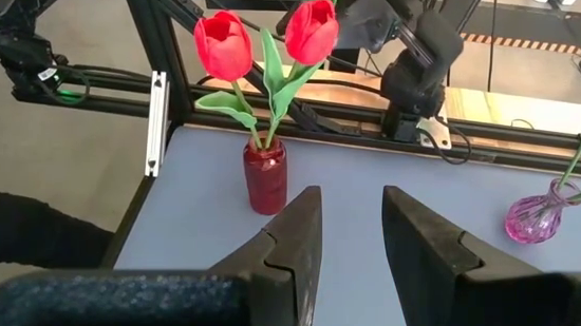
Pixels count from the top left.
Suppose a radar at the camera lens pinged once. Would the echo off the red vase located at x=265, y=163 arrive before the echo off the flower located at x=312, y=31?
1) no
2) yes
=> 1) no
If a function returns true when its first argument is farther from the camera, does `check(the red vase located at x=265, y=163, the flower located at x=312, y=31)` return true?
1) yes
2) no
=> 1) yes
